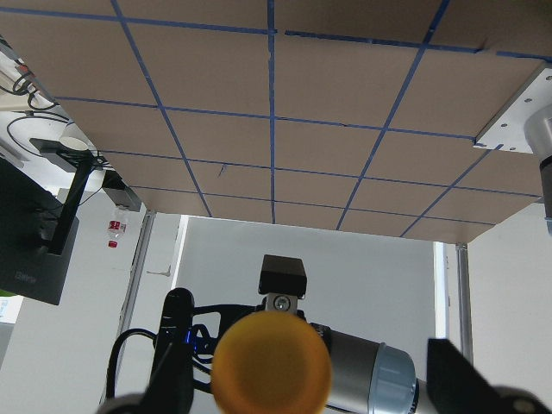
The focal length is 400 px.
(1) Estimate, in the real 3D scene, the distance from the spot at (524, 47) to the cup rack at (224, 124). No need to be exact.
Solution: I can't spot any cup rack.
(2) Find any cap. Give the pixel, then the depth in inches.
Solution: (272, 363), 7 inches
